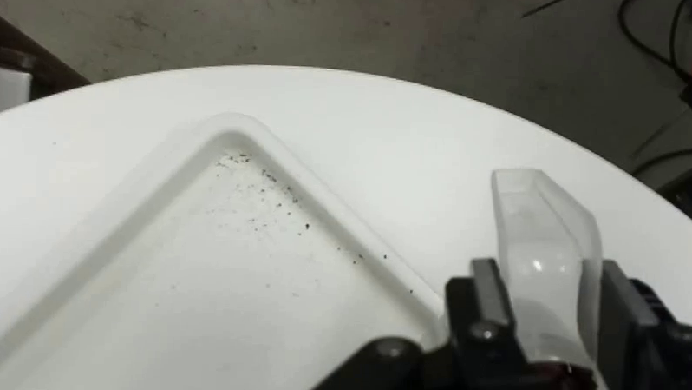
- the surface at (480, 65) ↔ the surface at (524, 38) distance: 4.3 in.
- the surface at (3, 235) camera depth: 18.5 in.
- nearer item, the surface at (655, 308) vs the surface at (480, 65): The surface at (655, 308).
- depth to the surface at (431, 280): 16.7 in.
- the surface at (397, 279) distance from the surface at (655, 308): 10.8 in.
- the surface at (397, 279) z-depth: 15.9 in.
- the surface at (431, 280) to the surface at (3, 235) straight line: 11.6 in.
